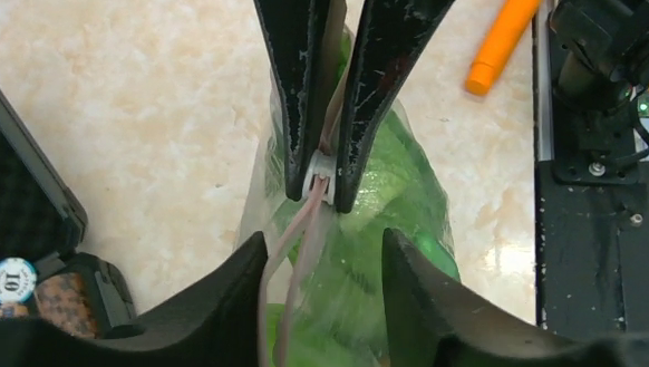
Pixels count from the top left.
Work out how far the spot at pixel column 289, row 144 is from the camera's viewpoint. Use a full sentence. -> From the look of it, the spot at pixel column 289, row 144 is 13.5 centimetres from the camera.
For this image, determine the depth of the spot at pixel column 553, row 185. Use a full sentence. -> Measured from the camera, the spot at pixel column 553, row 185 is 43.4 centimetres away.
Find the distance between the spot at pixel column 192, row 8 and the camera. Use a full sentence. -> The range from the camera to the spot at pixel column 192, row 8 is 59.8 centimetres.
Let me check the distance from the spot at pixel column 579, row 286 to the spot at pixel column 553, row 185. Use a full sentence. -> The 3D distance between the spot at pixel column 579, row 286 and the spot at pixel column 553, row 185 comes to 9.1 centimetres.
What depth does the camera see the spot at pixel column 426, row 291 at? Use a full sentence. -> From where the picture was taken, the spot at pixel column 426, row 291 is about 9.4 centimetres away.
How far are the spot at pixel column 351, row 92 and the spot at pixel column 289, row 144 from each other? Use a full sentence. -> Going straight from the spot at pixel column 351, row 92 to the spot at pixel column 289, row 144 covers 2.6 centimetres.
